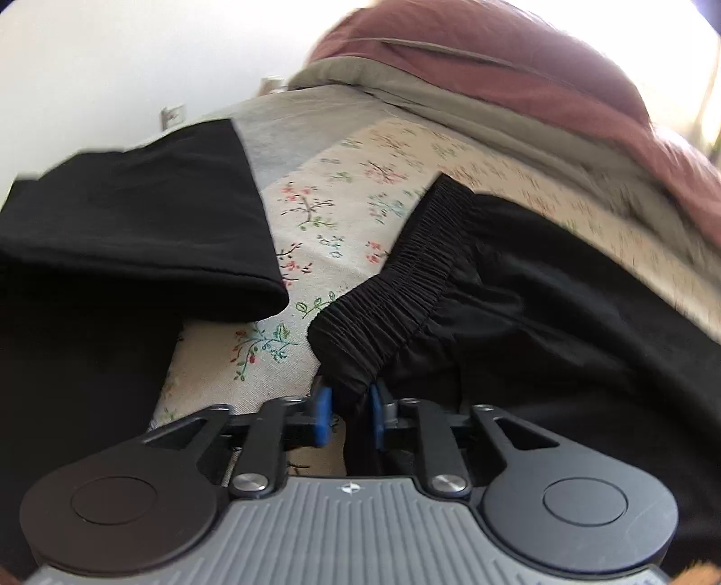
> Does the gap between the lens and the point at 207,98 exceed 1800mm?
no
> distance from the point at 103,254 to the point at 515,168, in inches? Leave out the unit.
22.7
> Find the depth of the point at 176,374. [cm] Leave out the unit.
21.5
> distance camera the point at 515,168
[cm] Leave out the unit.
48.3
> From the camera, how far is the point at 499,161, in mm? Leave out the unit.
491
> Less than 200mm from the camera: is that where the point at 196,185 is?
no
